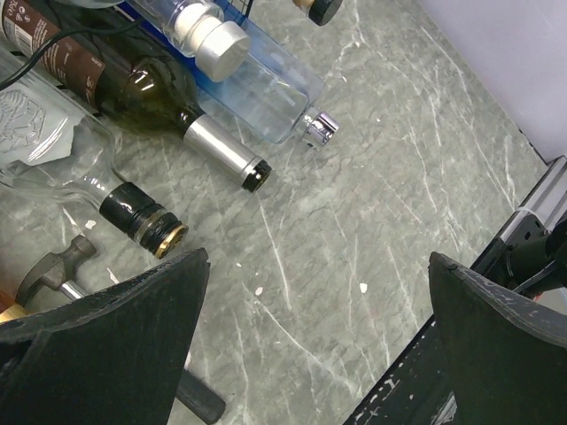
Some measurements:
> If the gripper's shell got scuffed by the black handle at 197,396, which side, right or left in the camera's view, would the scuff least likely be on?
right
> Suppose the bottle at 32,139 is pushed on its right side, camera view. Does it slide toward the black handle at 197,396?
no
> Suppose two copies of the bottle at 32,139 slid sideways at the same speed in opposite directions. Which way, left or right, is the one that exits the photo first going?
left
